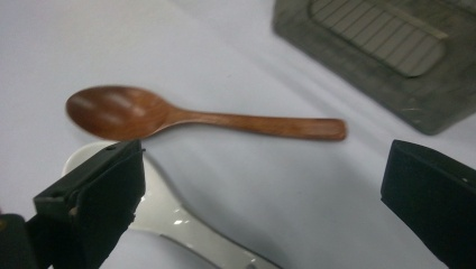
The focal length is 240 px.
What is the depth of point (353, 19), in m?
0.213
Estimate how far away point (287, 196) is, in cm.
14.8
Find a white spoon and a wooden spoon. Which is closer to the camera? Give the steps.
White spoon: at (170, 224), depth ~ 14.1 cm
Wooden spoon: at (185, 118), depth ~ 16.1 cm
Comparison: 14.1 < 16.1
Answer: white spoon
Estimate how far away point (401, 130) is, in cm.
16.7
